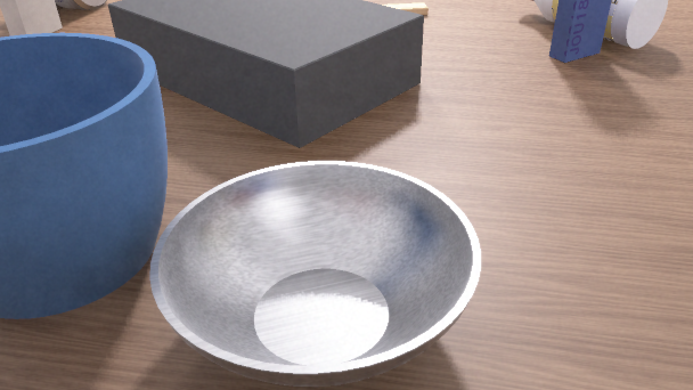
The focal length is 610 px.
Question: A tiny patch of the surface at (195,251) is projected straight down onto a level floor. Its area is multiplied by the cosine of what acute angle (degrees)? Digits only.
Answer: 55

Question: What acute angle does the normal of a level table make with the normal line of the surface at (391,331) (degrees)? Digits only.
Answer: 36

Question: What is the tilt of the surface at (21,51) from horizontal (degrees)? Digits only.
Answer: 89

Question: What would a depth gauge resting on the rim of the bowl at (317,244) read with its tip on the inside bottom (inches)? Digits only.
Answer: 1.5

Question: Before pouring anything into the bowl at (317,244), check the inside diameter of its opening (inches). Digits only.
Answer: 4.8

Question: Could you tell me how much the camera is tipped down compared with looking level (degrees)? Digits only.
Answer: 34

